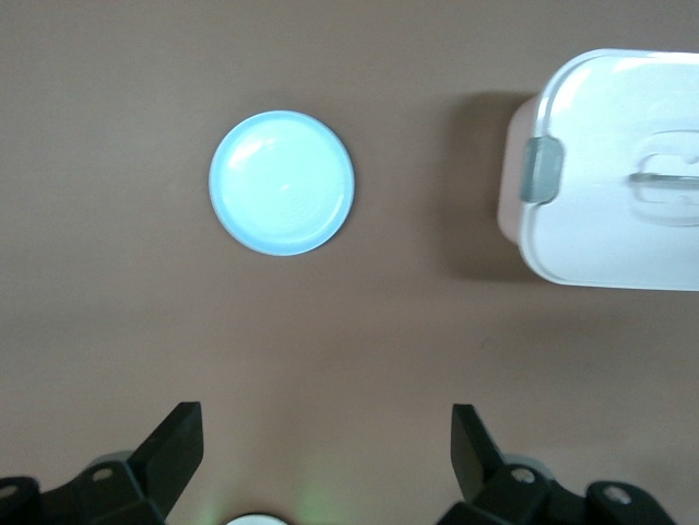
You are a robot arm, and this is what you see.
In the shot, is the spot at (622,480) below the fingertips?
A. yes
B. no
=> A. yes
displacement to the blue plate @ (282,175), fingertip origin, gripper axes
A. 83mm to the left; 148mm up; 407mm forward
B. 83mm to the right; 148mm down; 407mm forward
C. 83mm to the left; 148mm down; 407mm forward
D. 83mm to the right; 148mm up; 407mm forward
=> A. 83mm to the left; 148mm up; 407mm forward
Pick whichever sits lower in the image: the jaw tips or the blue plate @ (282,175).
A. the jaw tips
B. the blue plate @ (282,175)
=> A. the jaw tips
